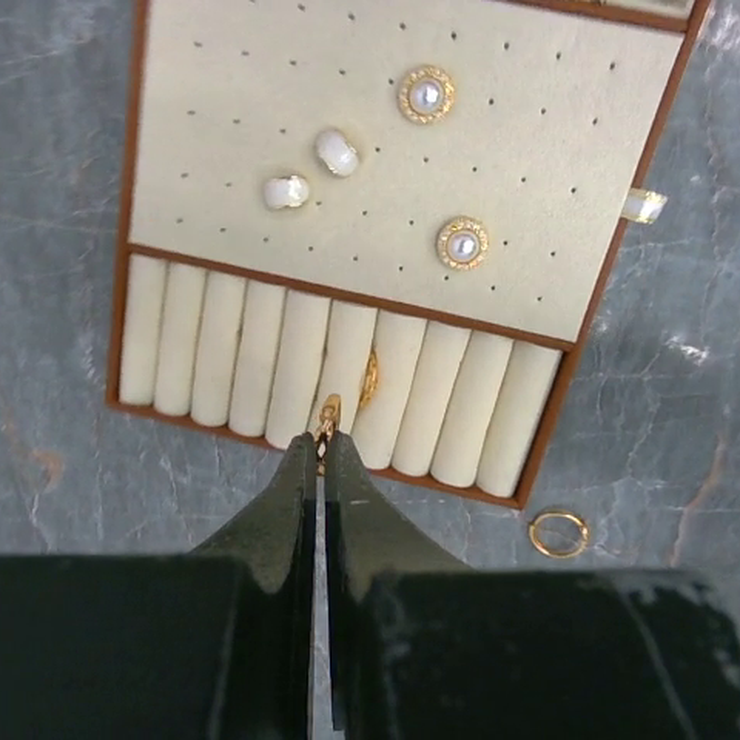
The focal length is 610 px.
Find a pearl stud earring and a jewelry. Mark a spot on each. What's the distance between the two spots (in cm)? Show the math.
Pearl stud earring: pixel (289, 191), depth ≈ 18.2 cm
Jewelry: pixel (426, 93), depth ≈ 17.0 cm
Offset across the image ≈ 4.6 cm
Depth offset = 18.2 - 17.0 = 1.2 cm
Distance = √(offset across the image² + depth offset²) = √(4.6² + 1.2²) = 4.8 cm
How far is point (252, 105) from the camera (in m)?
0.180
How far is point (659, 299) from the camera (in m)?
0.203
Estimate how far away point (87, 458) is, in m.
0.259
